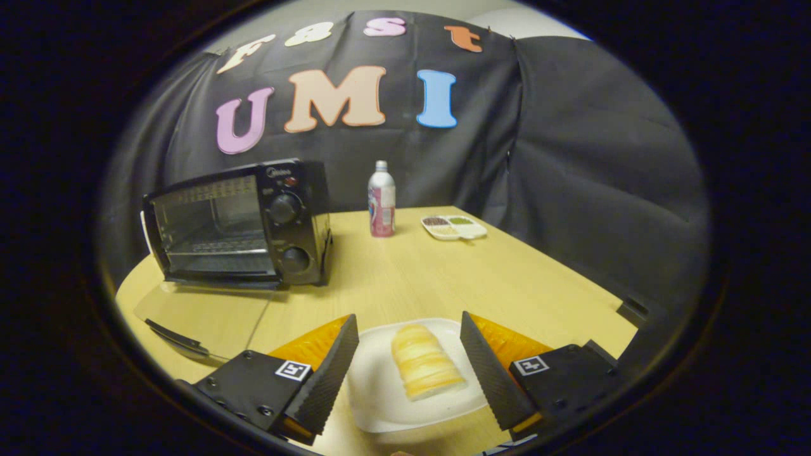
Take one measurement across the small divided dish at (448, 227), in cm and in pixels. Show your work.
Physical span ≈ 15.9 cm
Edges: (424, 227), (485, 227)
Span in the image = 485 - 424 = 61 px
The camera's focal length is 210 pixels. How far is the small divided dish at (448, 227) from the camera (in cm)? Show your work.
Depth = focal length * physical span / span in the image = 210 * 15.9 / 61 = 54.7 cm
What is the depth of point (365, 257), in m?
0.396
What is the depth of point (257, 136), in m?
0.525
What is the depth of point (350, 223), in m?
0.609
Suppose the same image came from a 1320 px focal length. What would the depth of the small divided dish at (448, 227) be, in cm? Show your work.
Depth = focal length * physical span / span in the image = 1320 * 15.9 / 61 = 344.1 cm
